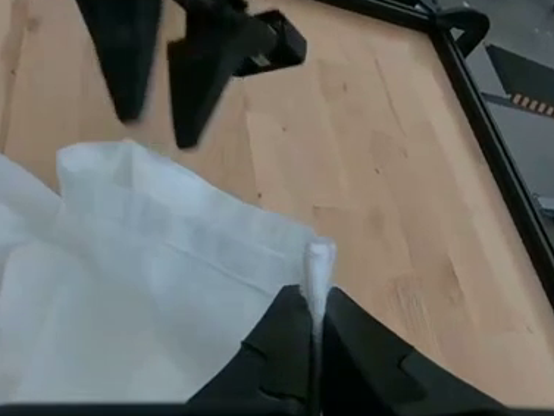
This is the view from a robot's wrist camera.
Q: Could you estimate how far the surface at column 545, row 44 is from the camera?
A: About 308.9 cm
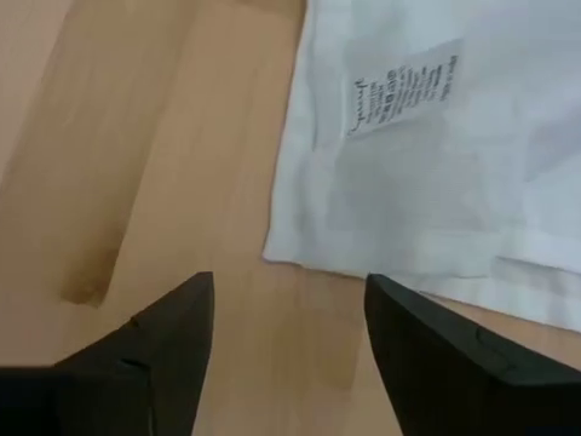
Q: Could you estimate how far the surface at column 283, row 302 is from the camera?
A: About 14.6 cm
